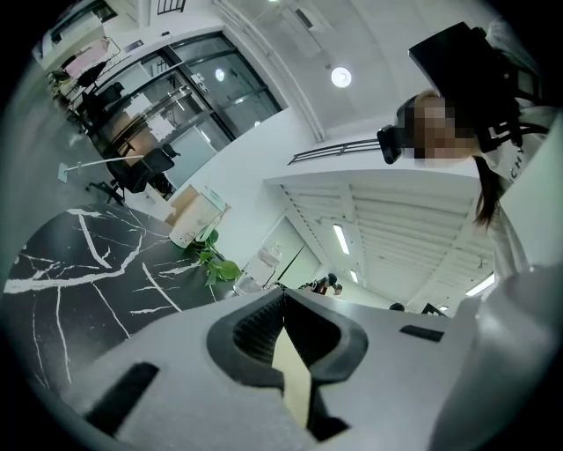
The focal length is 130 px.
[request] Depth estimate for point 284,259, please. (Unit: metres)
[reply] 4.54
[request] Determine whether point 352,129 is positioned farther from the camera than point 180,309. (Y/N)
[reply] Y.
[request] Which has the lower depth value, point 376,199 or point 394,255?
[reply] point 376,199
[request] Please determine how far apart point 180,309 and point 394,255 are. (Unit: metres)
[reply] 3.77
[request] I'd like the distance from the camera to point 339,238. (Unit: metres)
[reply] 3.06
